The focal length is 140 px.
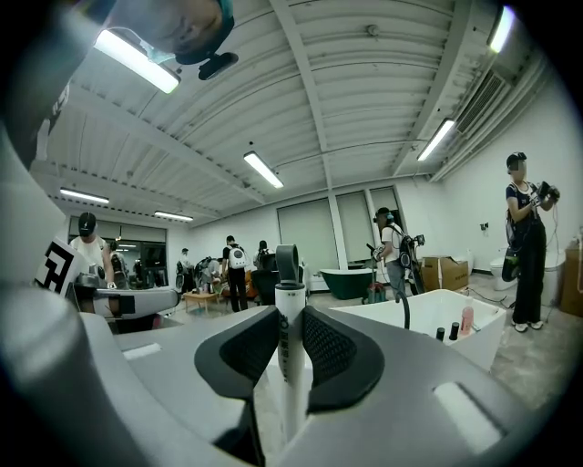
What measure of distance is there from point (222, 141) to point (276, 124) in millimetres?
838

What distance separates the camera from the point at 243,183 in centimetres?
248.8

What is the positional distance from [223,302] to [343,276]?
10.078 ft

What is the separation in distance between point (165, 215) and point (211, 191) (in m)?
1.48

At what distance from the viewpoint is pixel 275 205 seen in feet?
13.25

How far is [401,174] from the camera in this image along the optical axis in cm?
286.5

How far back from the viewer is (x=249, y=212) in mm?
4276

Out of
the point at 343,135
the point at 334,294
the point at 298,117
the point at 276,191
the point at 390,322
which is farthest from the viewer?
the point at 276,191

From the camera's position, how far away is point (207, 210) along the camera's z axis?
12.979ft

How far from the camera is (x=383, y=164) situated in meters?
2.74

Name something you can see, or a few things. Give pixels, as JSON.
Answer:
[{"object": "bathtub", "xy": [429, 320]}]

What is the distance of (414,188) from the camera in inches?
113.00

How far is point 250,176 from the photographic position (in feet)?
9.05

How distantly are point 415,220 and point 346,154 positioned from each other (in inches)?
95.91

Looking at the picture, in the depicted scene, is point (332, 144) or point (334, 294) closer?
point (332, 144)

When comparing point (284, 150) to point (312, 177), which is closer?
point (284, 150)

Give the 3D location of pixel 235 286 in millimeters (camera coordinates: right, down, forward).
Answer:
(-1143, 1033, 2550)

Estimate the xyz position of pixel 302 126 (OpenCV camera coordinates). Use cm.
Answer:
(15.1, -158.0, 168.4)
